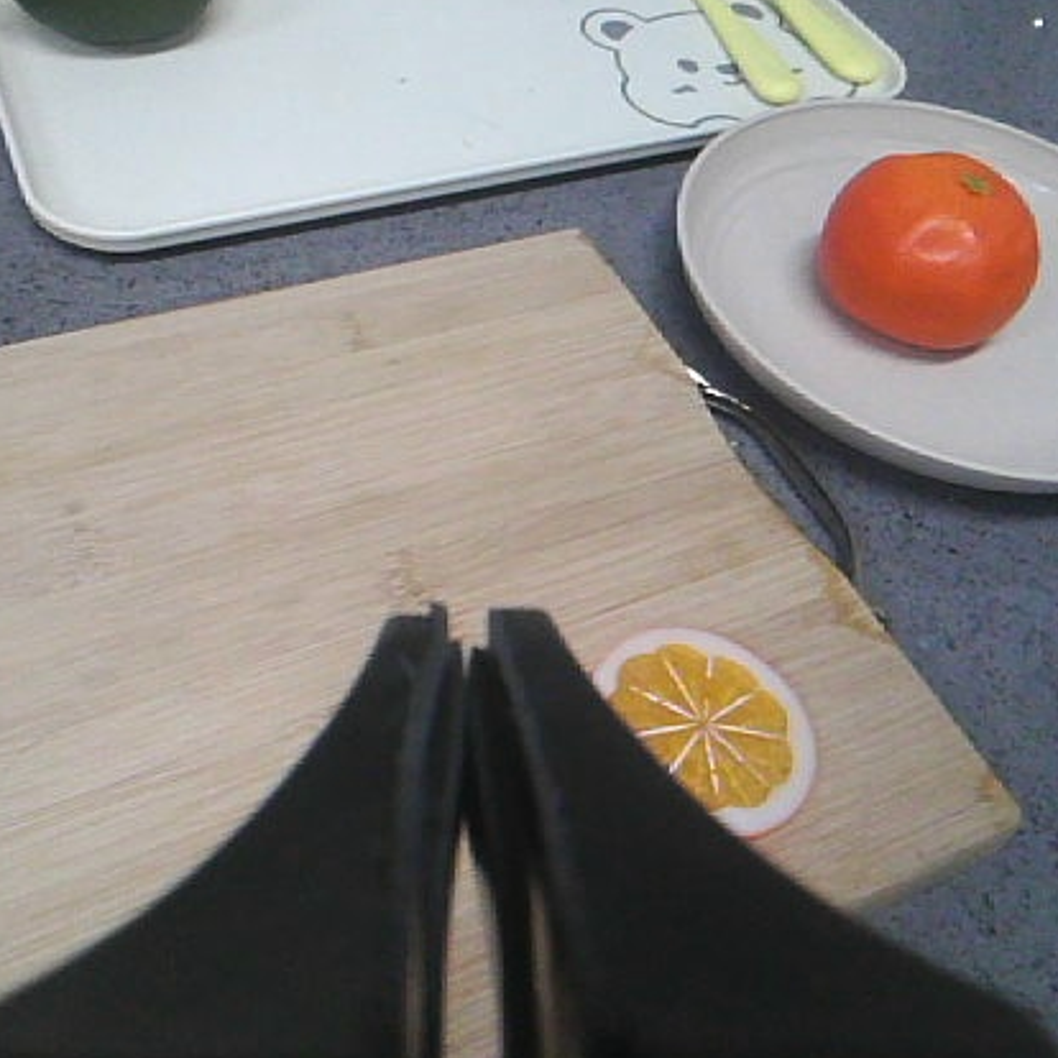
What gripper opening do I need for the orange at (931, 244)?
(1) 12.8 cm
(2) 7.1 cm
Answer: 2
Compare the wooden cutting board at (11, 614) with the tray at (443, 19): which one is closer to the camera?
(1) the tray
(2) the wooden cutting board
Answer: 2
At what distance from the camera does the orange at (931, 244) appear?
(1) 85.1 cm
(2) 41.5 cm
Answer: 2
